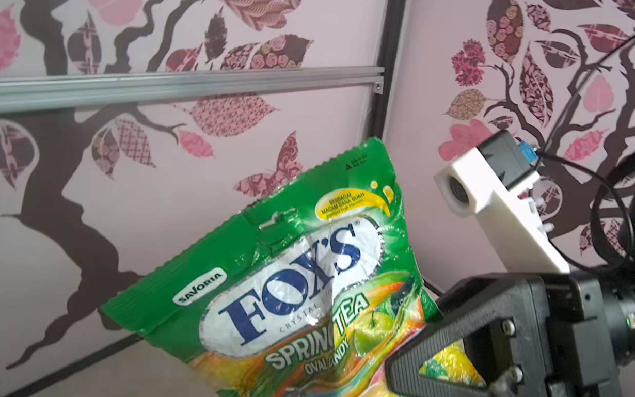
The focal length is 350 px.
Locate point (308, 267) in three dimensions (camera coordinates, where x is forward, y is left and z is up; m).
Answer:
(0.162, 0.002, -0.030)

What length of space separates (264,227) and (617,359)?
0.203 m

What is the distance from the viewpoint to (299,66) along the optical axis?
726 mm

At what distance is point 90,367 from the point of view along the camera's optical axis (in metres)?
0.662

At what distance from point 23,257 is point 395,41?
0.759m

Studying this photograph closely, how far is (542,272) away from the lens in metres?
0.177

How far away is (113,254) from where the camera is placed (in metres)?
0.670

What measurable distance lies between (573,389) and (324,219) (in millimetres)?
144

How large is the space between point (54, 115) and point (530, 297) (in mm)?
602

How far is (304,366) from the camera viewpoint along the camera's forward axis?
16.5cm

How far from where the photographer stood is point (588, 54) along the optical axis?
504 millimetres

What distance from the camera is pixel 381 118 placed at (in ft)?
2.938

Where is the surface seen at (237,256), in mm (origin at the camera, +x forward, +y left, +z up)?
(162, 33, -24)

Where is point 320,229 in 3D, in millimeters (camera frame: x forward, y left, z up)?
(160, -3, -13)

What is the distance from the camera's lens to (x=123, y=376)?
643 millimetres

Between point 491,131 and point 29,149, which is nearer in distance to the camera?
point 29,149

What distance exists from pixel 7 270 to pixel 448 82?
31.45 inches

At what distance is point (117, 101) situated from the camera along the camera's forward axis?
1.744ft

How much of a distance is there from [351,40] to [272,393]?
73.0 cm

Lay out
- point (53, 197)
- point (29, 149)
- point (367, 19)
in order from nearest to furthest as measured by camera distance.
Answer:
point (29, 149)
point (53, 197)
point (367, 19)

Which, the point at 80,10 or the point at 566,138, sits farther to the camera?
the point at 566,138

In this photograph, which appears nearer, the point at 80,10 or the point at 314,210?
the point at 314,210

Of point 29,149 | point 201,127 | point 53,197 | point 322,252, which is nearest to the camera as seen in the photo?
point 322,252
